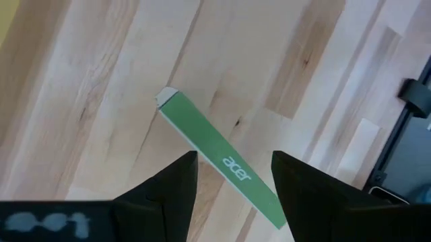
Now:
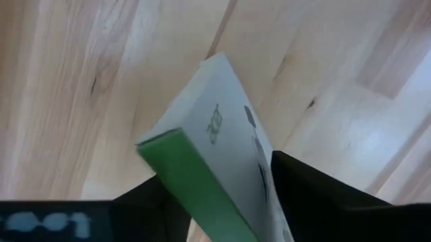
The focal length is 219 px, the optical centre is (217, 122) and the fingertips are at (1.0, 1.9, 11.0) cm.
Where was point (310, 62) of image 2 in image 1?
[233, 96]
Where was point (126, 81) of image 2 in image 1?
[107, 109]
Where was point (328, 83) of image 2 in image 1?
[247, 109]
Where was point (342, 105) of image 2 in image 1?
[259, 123]
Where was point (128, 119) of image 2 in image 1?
[107, 137]
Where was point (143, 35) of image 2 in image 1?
[120, 79]
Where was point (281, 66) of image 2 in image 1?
[213, 100]
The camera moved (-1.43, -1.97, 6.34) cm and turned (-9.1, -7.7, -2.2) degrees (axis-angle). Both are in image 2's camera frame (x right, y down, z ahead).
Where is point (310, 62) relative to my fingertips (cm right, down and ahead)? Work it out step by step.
In image 1: (233, 96)
Lens distortion: small
Corrected for the turn = (233, 96) rotated by (9.1, 7.7, 2.2) degrees = (266, 60)
Parallax in x = 266 - 310 = -44 px
Pixels from centre = 266 - 217 = 49 px
Depth = (focal length * move right - pixels from centre * move ahead) / parallax = (219 * (-1.43) - 49 * 6.34) / (-44) = (-313.17 - 310.66) / (-44) = -623.83 / (-44) = 14.2 cm
Right of the camera = (x - centre x) * depth / focal length = (310 - 217) * 14.2 / 219 = 6.0 cm
Down from the camera = (y - centre y) * depth / focal length = (62 - 122) * 14.2 / 219 = -3.9 cm
Offset = (right, down, depth) - fingertips = (6.0, -3.9, 14.2) - (1.0, 1.9, 11.0) = (5.0, -5.8, 3.2) cm
Would closing now pinch that exact spot? no
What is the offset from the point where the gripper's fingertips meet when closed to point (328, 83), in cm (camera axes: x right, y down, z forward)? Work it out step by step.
In image 1: (247, 109)
Lens distortion: small
Corrected for the turn = (247, 109) rotated by (9.1, 7.7, 2.2) degrees = (280, 74)
Parallax in x = 280 - 328 = -48 px
Pixels from centre = 280 - 217 = 63 px
Depth = (focal length * move right - pixels from centre * move ahead) / parallax = (219 * (-1.43) - 63 * 6.34) / (-48) = (-313.17 - 399.42) / (-48) = -712.59 / (-48) = 14.8 cm
Right of the camera = (x - centre x) * depth / focal length = (328 - 217) * 14.8 / 219 = 7.5 cm
Down from the camera = (y - centre y) * depth / focal length = (83 - 122) * 14.8 / 219 = -2.6 cm
Offset = (right, down, depth) - fingertips = (7.5, -2.6, 14.8) - (1.0, 1.9, 11.0) = (6.5, -4.5, 3.8) cm
Would closing now pinch that exact spot? no
